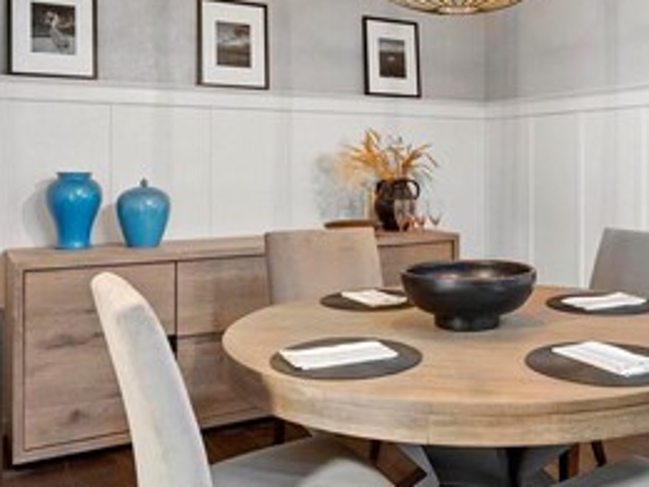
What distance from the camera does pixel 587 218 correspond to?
378cm

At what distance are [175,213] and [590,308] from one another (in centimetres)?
222

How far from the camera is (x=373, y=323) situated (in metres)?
2.15

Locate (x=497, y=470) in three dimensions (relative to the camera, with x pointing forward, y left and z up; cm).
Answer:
(237, -56, -72)

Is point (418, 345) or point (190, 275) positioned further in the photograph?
point (190, 275)

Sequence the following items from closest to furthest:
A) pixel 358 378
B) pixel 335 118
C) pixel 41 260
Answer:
pixel 358 378, pixel 41 260, pixel 335 118

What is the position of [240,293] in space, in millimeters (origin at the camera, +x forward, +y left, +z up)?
(3467, 352, -213)

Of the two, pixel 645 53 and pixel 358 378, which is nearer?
pixel 358 378

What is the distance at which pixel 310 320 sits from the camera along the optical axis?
222 cm

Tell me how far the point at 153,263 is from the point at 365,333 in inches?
59.6

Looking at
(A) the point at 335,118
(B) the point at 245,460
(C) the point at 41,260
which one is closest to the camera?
(B) the point at 245,460

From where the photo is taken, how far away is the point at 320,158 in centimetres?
413

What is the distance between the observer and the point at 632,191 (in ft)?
11.4

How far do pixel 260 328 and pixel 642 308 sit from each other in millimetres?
1169

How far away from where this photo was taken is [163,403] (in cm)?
151

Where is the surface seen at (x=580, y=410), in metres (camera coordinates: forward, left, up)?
(1.43, -0.51, -0.33)

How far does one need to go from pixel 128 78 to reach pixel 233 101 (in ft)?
1.69

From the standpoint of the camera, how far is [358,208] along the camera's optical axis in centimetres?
424

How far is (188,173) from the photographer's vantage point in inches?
151

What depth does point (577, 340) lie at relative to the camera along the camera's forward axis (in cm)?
189

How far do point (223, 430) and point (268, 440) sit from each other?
0.92ft

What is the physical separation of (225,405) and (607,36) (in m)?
2.60
